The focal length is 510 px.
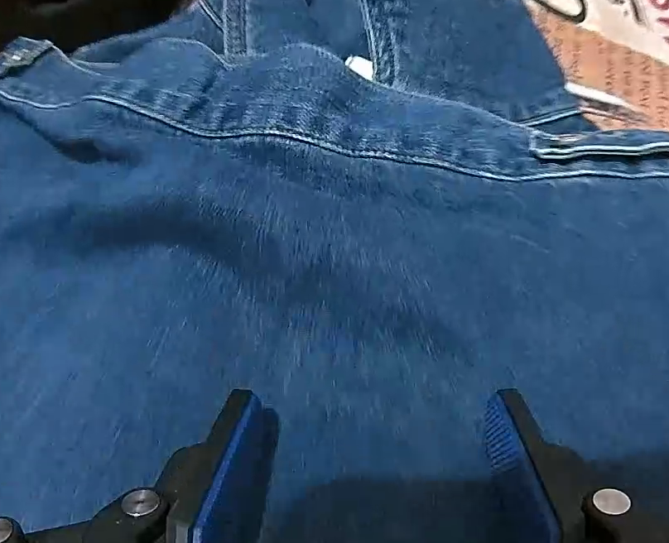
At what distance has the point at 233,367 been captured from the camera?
134 mm

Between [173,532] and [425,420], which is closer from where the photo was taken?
[173,532]

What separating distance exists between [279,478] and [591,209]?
0.132m

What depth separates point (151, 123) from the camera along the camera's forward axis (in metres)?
0.183

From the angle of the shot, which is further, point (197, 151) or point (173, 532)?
point (197, 151)

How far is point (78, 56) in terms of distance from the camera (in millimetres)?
248

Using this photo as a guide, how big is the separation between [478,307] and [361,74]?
12.3 centimetres

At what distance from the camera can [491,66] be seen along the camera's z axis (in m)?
0.206

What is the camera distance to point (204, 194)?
0.162 metres

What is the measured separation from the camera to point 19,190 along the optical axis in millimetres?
193

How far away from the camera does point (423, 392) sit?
126mm

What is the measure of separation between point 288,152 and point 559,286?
9.7cm

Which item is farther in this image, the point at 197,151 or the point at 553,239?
the point at 197,151

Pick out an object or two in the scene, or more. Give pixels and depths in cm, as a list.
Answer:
- blue denim jacket (385, 270): 14.6 cm

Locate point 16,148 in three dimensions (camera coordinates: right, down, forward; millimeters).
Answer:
(-156, -60, 210)

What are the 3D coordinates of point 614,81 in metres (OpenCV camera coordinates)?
(0.150, -0.104, 0.233)

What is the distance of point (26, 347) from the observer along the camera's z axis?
14.9 cm

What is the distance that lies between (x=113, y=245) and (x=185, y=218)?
1.18 inches
